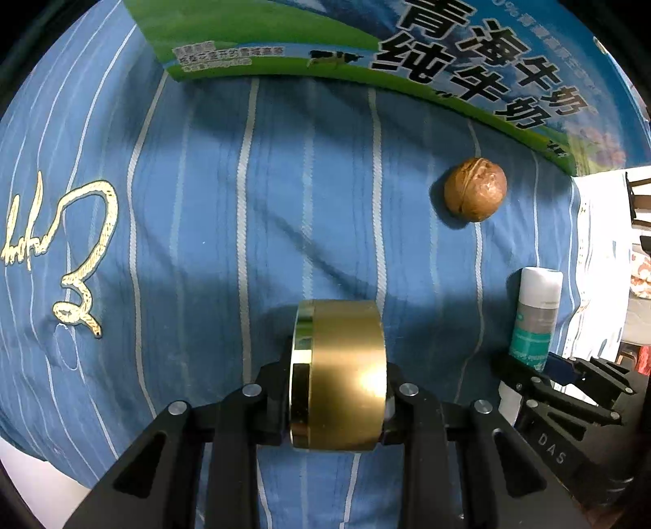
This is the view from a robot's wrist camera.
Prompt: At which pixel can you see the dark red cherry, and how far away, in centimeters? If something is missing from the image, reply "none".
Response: none

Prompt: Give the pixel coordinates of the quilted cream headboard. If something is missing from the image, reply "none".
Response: none

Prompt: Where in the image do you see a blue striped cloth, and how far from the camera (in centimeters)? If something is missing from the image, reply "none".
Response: <203, 203>, 9.8 centimetres

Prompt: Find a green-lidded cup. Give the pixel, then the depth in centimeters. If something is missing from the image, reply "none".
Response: none

